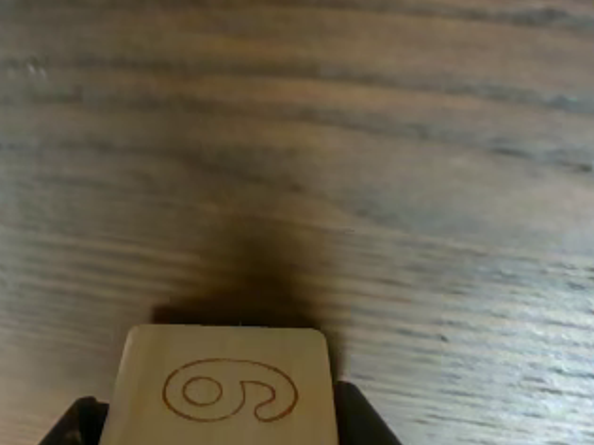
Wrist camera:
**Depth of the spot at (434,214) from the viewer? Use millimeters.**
Depth: 86 mm.

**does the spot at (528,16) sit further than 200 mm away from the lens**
No.

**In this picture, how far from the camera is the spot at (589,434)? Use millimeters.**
Close to 105 mm.

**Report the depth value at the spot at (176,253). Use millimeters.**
I'd say 90 mm.

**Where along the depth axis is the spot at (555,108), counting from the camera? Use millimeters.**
Estimated at 80 mm.

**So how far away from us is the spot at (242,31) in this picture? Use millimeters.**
The depth is 75 mm.

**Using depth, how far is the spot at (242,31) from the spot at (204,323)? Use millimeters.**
The distance is about 45 mm.

